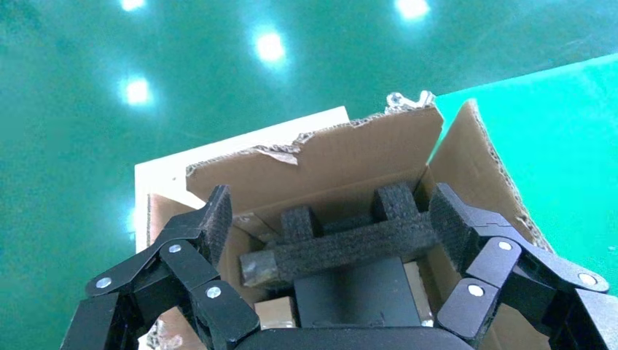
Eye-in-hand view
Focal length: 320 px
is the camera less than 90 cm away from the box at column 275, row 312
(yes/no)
Yes
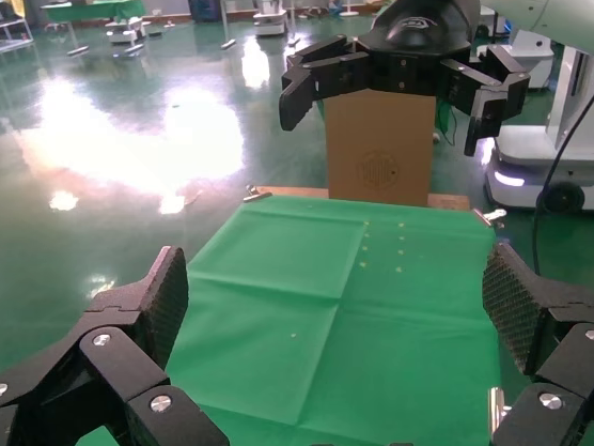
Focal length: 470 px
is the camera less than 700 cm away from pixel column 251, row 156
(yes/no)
Yes
